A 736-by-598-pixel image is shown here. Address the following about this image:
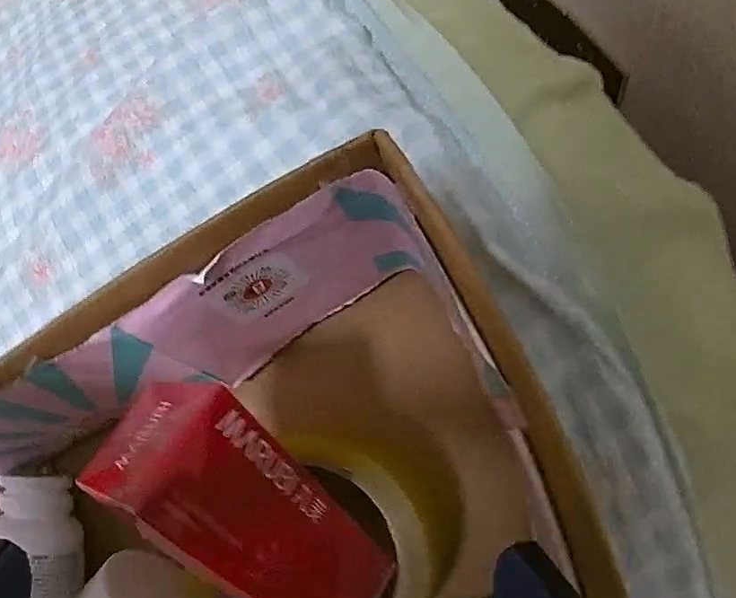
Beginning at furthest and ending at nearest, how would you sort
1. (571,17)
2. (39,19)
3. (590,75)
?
(571,17) → (39,19) → (590,75)

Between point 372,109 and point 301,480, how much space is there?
0.185 m

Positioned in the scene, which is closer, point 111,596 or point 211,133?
point 111,596

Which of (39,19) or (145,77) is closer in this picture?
(145,77)

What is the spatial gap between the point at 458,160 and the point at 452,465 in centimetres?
13.4

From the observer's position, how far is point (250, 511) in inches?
5.77

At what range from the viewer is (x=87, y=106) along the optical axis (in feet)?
1.009

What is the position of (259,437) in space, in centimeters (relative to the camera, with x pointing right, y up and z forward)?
(-3.1, -3.9, 15.1)

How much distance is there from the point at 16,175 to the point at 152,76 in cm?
11.6

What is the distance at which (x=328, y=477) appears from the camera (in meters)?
0.187

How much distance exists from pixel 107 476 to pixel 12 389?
0.207 ft

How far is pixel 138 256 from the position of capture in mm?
270

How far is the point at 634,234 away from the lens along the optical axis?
229mm

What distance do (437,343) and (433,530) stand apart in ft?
0.244

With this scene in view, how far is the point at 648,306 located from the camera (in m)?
0.217

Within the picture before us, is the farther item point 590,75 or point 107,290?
point 590,75

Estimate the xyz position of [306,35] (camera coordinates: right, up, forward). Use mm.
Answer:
(-28, 150, 284)

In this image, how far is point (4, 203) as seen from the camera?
306 millimetres

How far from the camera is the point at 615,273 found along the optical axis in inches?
8.79

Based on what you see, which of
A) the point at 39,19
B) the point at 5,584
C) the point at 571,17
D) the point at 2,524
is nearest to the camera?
the point at 5,584

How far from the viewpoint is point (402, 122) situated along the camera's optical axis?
0.258 metres

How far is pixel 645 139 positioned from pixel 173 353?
464 mm

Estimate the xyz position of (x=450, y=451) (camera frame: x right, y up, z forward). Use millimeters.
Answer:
(34, -59, 210)
